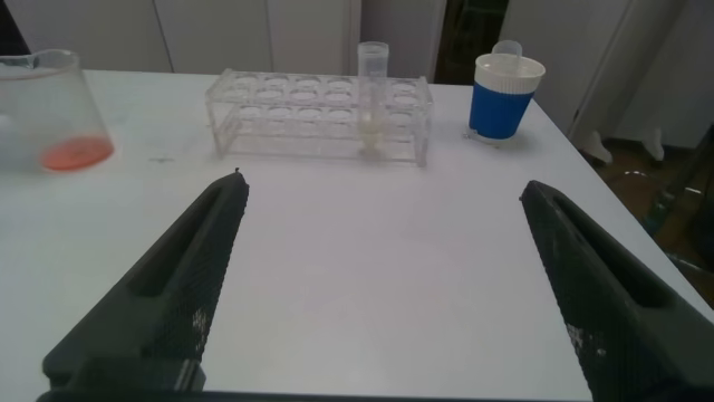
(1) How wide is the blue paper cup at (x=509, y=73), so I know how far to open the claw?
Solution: 6.3 centimetres
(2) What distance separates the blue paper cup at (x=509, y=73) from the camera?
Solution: 40.8 centimetres or so.
